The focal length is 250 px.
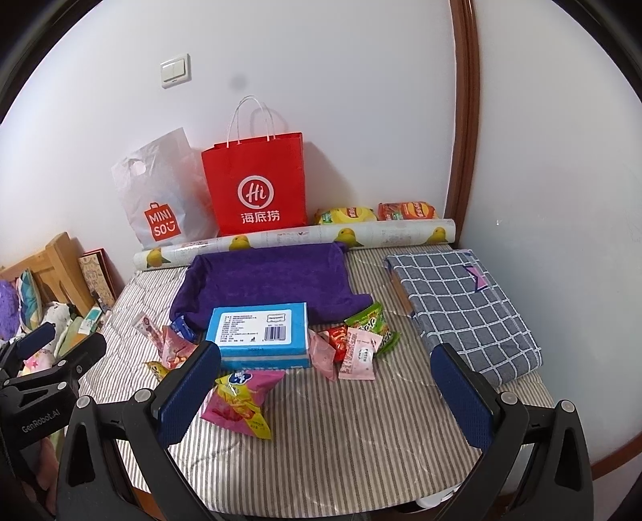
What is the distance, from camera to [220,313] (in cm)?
36.9

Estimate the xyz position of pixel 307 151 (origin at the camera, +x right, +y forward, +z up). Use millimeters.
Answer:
(-51, 598, 321)

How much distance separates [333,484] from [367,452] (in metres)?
0.061

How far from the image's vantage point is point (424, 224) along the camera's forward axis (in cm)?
58.3

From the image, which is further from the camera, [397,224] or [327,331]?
[397,224]

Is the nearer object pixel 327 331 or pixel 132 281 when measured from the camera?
pixel 327 331

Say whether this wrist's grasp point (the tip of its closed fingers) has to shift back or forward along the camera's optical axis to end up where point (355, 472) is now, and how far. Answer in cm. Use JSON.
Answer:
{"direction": "forward", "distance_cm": 10.1}

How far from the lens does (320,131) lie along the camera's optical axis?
0.568 m

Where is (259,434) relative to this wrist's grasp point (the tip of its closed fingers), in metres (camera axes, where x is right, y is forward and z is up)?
(-0.086, 0.128, -0.169)

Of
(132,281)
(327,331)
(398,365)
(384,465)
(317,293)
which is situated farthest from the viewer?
(132,281)

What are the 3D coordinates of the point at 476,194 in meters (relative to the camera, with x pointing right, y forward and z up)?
(0.450, 0.617, 0.234)

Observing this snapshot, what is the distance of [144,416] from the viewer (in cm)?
5.1

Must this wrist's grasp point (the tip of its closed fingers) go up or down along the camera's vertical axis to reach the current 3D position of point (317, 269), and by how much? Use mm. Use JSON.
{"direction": "up", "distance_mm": 45}

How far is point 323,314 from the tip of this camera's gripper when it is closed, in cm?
28.0

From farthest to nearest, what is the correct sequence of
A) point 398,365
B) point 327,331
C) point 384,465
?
point 327,331, point 398,365, point 384,465

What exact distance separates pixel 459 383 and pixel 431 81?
748 millimetres

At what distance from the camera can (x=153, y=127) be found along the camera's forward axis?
18.35 inches

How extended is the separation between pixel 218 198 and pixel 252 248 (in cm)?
14.9

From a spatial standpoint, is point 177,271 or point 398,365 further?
point 177,271

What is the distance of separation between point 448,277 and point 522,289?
244 mm

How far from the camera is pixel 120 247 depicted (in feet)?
2.171

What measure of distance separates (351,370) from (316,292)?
0.186 metres

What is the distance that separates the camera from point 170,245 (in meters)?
0.545

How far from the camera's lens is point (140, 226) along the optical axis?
509 millimetres

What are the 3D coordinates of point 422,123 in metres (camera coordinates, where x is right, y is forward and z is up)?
(0.272, 0.571, 0.424)

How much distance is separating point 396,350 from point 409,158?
54.1 centimetres

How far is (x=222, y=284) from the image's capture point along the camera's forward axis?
0.509 m
